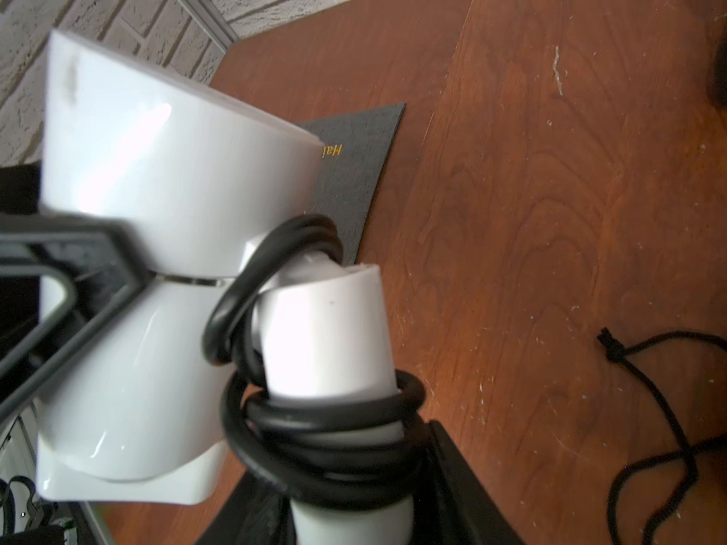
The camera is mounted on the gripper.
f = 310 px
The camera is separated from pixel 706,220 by 179 millimetres.
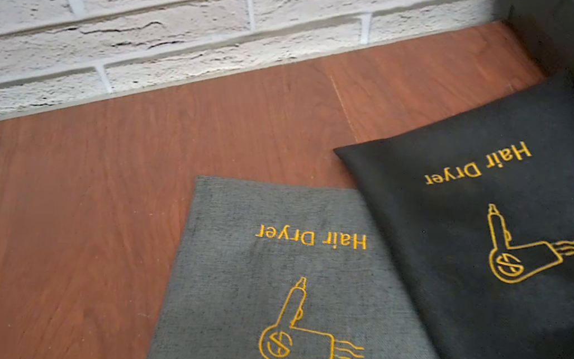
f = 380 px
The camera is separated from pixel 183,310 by 272 millimetres.
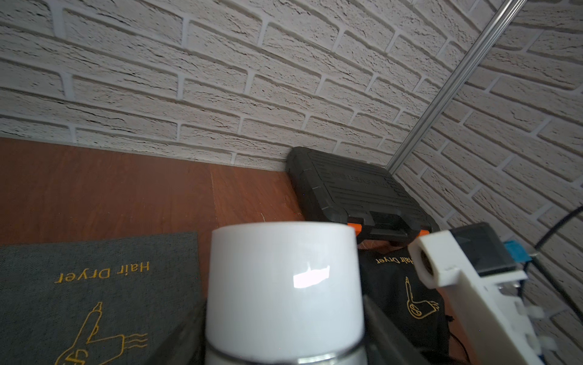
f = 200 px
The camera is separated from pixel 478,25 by 558 millimetres.
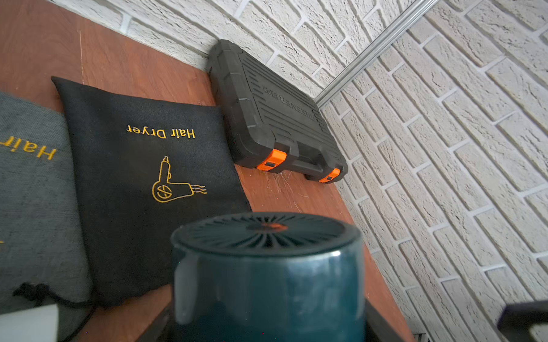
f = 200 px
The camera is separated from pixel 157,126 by 291 millimetres.
